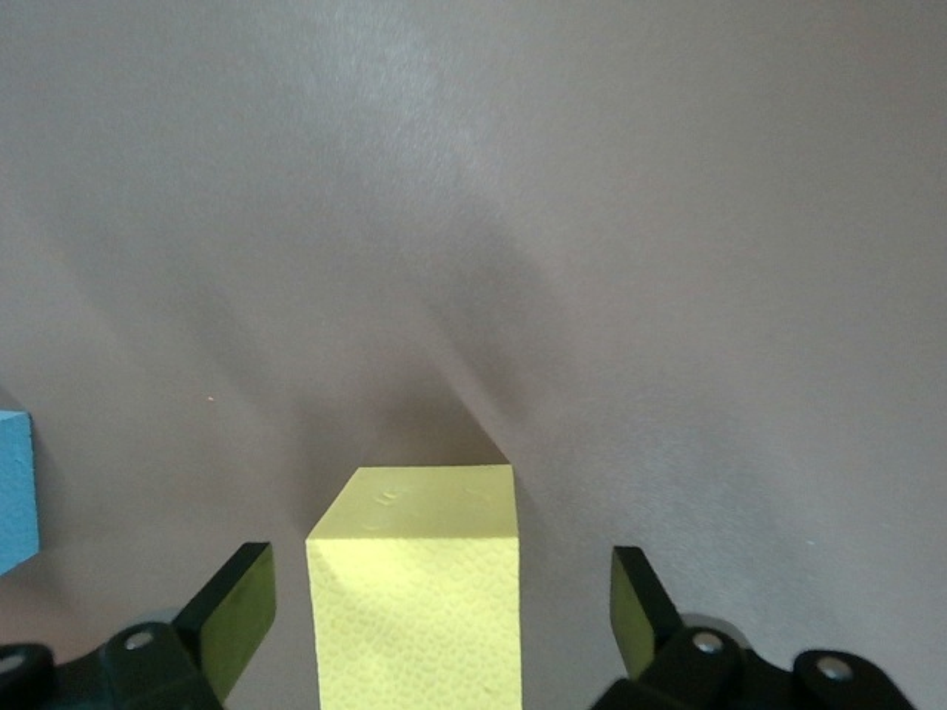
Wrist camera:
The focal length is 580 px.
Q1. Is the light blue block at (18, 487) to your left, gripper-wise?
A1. yes

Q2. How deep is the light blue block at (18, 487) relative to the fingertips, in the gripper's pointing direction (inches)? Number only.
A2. 2.3

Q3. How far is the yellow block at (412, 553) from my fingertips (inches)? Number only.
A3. 0.5

